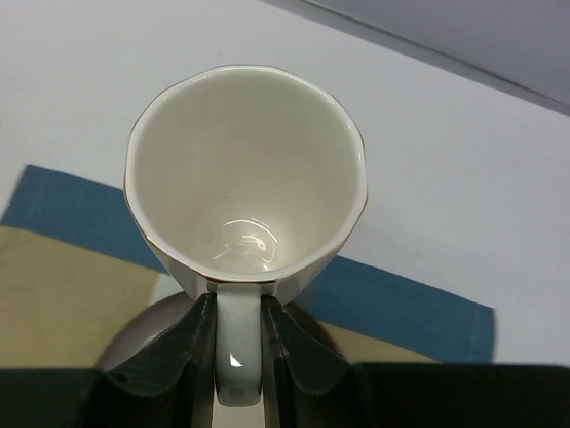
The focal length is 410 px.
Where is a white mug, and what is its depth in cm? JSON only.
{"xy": [247, 180], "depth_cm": 17.5}
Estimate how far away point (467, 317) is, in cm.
38.9
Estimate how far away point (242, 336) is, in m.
0.127
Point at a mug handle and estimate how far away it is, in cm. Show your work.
Pixel: (237, 375)
Endpoints: (238, 293), (238, 405)
Size in the image = 405 - 293 = 112 px
True size ≈ 3.4 cm
Distance = focal length · true size / size in the image = 410 · 3.4 / 112 = 12.4 cm
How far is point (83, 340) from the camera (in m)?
0.333
